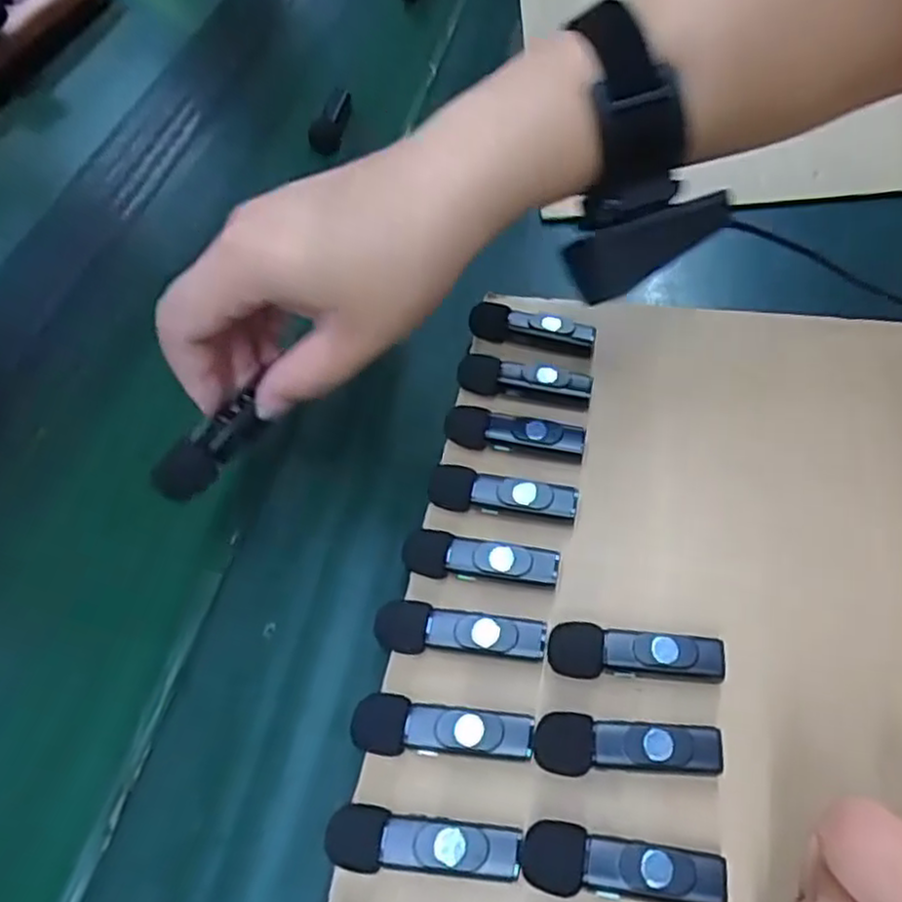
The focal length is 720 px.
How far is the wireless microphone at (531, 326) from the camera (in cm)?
36.8
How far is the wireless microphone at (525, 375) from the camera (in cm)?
34.9
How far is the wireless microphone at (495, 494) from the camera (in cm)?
31.3
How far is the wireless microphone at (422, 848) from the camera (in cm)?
23.8
